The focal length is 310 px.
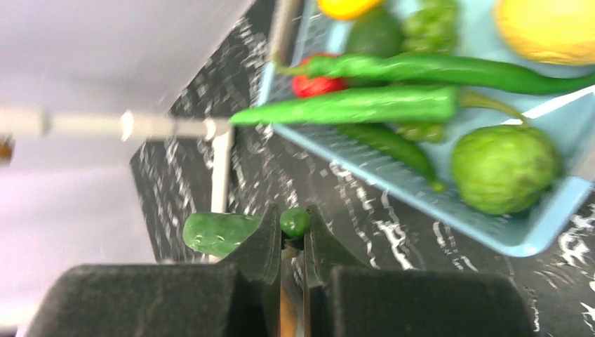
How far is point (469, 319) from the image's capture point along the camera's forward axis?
3.0 centimetres

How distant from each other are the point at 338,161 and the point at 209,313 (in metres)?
0.271

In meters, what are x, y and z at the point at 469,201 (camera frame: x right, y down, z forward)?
(0.135, 0.023, 0.239)

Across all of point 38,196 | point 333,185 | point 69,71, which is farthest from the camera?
point 38,196

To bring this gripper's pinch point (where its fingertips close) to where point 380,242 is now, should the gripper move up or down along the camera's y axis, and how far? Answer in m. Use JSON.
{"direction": "down", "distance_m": 0.066}

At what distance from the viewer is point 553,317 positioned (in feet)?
0.859

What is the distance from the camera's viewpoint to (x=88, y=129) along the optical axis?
371 millimetres

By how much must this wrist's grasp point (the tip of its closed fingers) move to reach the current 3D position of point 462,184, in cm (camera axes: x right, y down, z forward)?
(13.1, -0.9, 8.7)

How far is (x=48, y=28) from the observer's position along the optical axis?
404 mm

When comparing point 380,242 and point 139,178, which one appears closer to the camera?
point 380,242

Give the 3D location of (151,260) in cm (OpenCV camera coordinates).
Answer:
(-41.3, 24.9, 85.0)

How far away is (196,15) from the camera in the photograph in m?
0.469

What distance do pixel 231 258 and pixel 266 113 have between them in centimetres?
26.2

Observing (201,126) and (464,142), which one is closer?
(464,142)

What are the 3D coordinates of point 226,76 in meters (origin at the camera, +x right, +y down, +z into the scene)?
(-0.126, -0.167, 0.535)

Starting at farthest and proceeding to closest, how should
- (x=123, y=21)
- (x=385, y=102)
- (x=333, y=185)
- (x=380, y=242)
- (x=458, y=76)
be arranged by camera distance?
1. (x=123, y=21)
2. (x=333, y=185)
3. (x=380, y=242)
4. (x=385, y=102)
5. (x=458, y=76)

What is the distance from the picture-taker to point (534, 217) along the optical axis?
0.217m

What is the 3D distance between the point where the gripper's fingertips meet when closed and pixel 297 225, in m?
0.035

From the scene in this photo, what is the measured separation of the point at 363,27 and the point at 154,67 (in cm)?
41.2

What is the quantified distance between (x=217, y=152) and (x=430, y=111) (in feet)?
1.229

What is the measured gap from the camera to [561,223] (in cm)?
18.7

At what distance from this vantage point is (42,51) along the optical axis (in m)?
0.434

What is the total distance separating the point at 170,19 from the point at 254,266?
0.495m

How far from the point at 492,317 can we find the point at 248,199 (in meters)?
0.509

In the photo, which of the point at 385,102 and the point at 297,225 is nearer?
the point at 297,225

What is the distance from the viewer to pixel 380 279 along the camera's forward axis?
1.29 inches

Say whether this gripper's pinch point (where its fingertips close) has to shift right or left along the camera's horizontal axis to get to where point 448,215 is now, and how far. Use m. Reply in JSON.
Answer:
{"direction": "right", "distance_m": 0.118}
